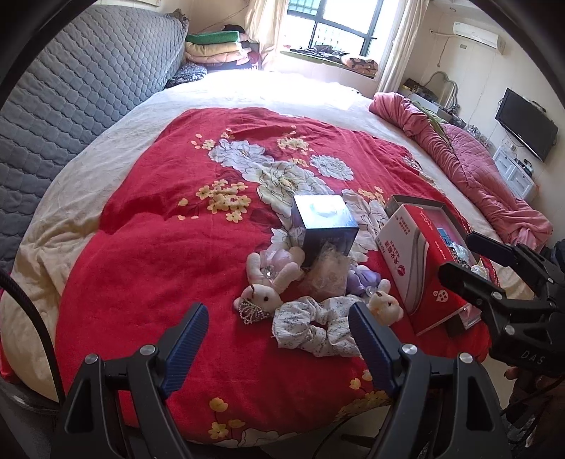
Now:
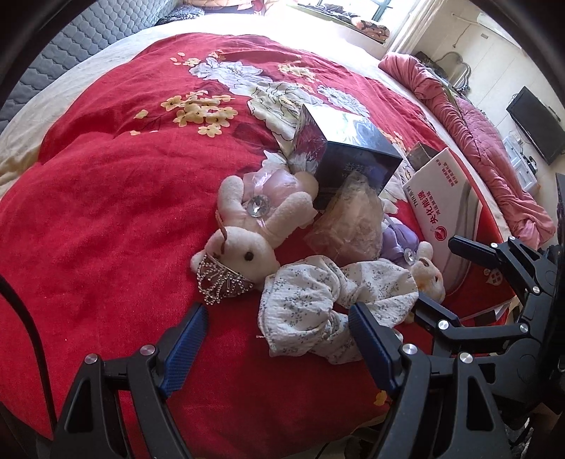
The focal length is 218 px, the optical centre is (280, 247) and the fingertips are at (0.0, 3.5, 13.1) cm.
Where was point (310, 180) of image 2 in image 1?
[299, 252]
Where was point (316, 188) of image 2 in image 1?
[303, 256]
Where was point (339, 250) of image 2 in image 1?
[316, 292]
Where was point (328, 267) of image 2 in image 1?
[309, 302]
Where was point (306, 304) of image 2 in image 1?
[295, 320]
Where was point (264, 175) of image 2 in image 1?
[272, 252]
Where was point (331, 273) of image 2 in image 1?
[310, 305]
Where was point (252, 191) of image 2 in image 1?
[265, 262]
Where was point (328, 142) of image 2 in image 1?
[307, 229]
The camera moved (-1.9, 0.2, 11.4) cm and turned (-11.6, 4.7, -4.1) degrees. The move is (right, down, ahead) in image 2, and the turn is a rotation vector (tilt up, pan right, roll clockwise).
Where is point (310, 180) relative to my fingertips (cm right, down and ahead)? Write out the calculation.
In image 1: (299, 252)
Lens distortion: small
Without the rotation = (299, 252) rotated by (11.6, -4.7, 4.1) degrees = (282, 208)
Shift in x = 282 - 310 = -28 px
Pixels from centre = 282 - 280 = 2 px
Depth = (focal length × move right - pixels from centre × move ahead) / shift = (218 × (-1.9) - 2 × 11.4) / (-28) = (-414.2 - 22.8) / (-28) = -437 / (-28) = 15.6 cm
Right of the camera ≈ 2.3 cm
Down from the camera ≈ -5.0 cm
From the fingertips = (right, down, depth) - fingertips = (2.3, -5.0, 15.6) - (0.0, 3.5, 13.1) = (2.3, -8.5, 2.5) cm
Between the fingers? no
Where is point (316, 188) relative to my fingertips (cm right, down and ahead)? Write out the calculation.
In image 1: (303, 256)
Lens distortion: small
Without the rotation = (303, 256) rotated by (11.6, -4.7, 4.1) degrees = (286, 213)
Shift in x = 286 - 316 = -30 px
Pixels from centre = 286 - 280 = 6 px
Depth = (focal length × move right - pixels from centre × move ahead) / shift = (218 × (-1.9) - 6 × 11.4) / (-30) = (-414.2 - 68.4) / (-30) = -482.6 / (-30) = 16.1 cm
Right of the camera ≈ 2.8 cm
Down from the camera ≈ -4.5 cm
From the fingertips = (right, down, depth) - fingertips = (2.8, -4.5, 16.1) - (0.0, 3.5, 13.1) = (2.8, -8.0, 3.0) cm
Between the fingers? no
